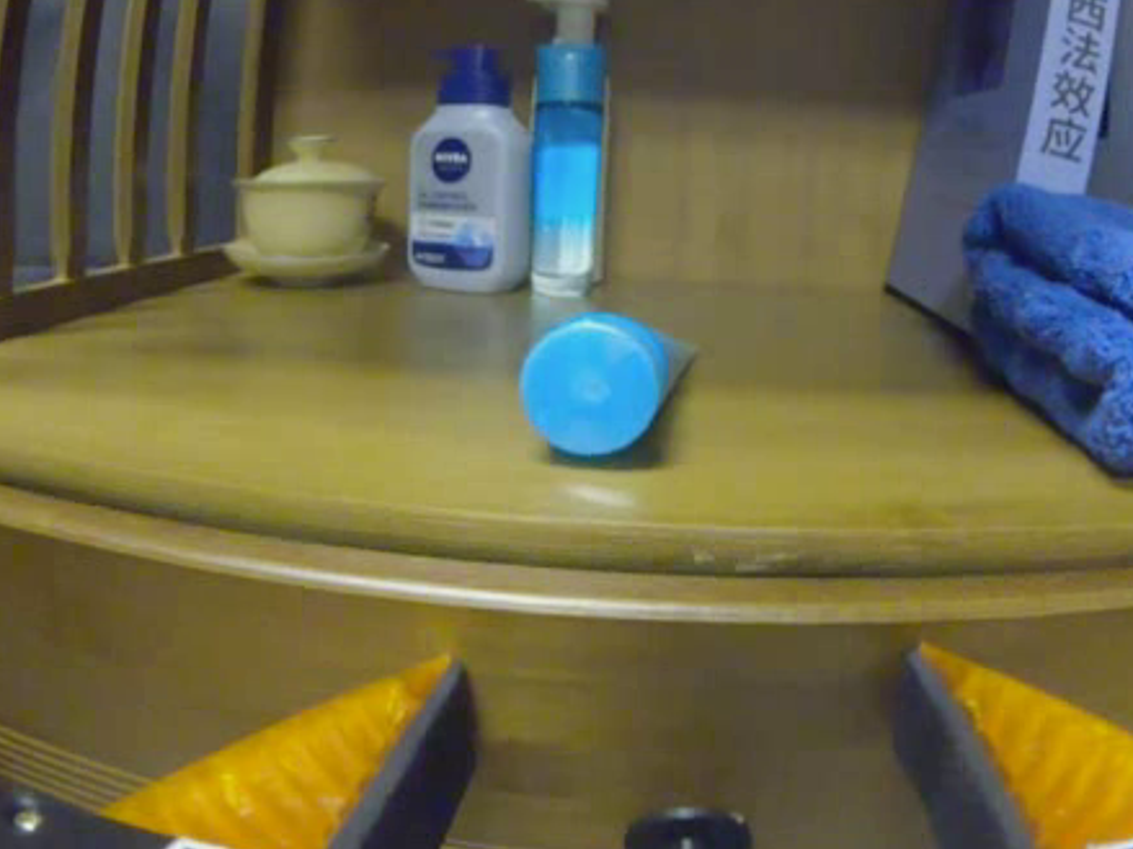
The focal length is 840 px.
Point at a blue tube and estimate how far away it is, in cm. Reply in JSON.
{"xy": [600, 383], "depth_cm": 18.1}
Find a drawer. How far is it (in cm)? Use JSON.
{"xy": [674, 692], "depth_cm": 14.3}
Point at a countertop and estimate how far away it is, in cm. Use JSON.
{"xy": [261, 421], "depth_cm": 19.4}
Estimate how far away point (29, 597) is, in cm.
13.8
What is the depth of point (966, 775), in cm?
10.3
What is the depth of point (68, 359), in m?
0.236
